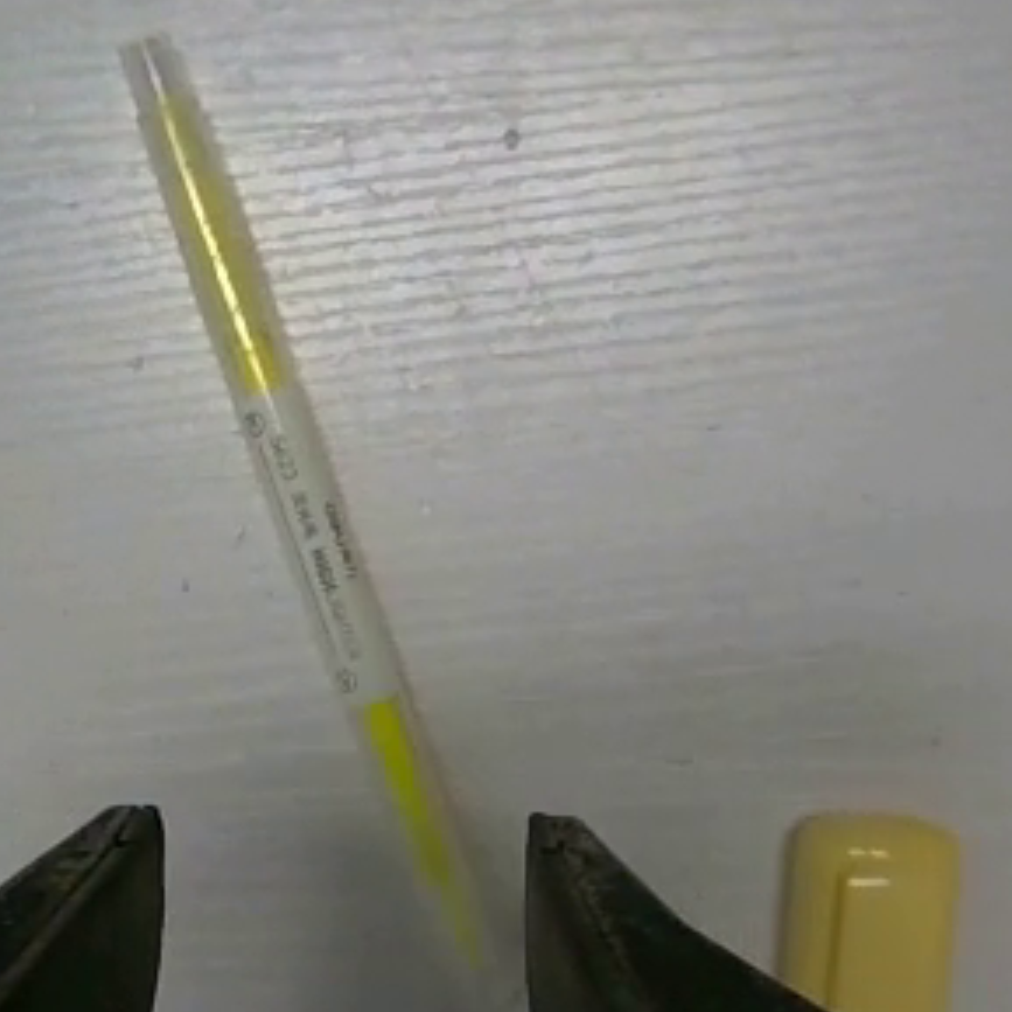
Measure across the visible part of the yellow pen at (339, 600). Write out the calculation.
Physical span ≈ 14.7 cm
Endpoints: (144, 40), (462, 953)
Span in pixels = √((462 − 144)² + (953 − 40)²) = 967 px
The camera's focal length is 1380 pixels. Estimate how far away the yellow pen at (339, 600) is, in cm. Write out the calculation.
Distance from the camera = focal length × physical span ÷ span in pixels = 1380 × 14.7 ÷ 967 = 21.0 cm
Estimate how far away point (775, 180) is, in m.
0.199
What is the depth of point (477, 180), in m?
0.202
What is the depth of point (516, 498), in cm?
20.8
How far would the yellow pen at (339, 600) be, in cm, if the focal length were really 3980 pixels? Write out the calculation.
Distance from the camera = focal length × physical span ÷ span in pixels = 3980 × 14.7 ÷ 967 = 60.5 cm
